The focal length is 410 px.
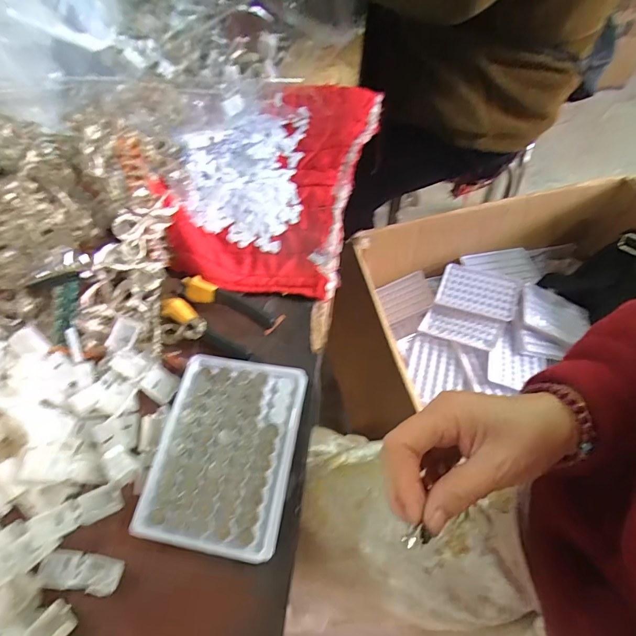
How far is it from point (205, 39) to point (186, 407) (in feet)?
1.689

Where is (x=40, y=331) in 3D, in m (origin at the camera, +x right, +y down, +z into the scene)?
(-0.227, 0.011, 0.332)

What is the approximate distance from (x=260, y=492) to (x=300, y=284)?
0.176 metres

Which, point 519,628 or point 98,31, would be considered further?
point 98,31

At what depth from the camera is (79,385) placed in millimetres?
330

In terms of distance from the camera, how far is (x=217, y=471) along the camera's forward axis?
290mm

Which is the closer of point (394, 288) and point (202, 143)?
point (202, 143)

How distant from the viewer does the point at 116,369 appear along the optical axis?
1.057 ft

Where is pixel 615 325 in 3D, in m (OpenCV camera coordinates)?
(0.214, 0.005, 0.292)

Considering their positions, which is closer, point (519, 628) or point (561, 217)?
point (519, 628)

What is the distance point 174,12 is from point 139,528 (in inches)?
24.37

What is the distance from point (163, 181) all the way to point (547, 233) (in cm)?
69.4

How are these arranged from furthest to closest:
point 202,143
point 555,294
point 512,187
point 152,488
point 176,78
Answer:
point 512,187
point 555,294
point 176,78
point 202,143
point 152,488

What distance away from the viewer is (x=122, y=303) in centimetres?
35.1

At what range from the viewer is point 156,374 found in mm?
333

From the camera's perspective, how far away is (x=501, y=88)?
0.616 metres

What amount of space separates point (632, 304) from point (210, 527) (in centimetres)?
35.0

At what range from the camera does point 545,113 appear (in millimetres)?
671

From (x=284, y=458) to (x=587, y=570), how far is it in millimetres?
218

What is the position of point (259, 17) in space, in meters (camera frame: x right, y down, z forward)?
(-0.080, -0.413, 0.557)

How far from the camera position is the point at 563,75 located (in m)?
0.631

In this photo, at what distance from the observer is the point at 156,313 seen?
0.363m

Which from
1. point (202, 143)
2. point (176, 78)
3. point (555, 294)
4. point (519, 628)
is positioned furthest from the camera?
point (555, 294)
